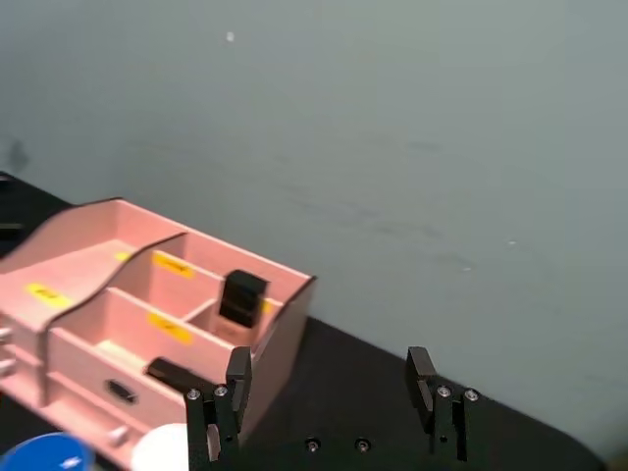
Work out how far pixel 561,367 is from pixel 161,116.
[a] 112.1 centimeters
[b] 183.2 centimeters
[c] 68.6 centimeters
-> c
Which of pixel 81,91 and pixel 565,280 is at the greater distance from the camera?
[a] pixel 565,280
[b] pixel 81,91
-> b
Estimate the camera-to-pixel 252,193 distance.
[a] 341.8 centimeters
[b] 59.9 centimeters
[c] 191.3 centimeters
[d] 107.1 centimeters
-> b
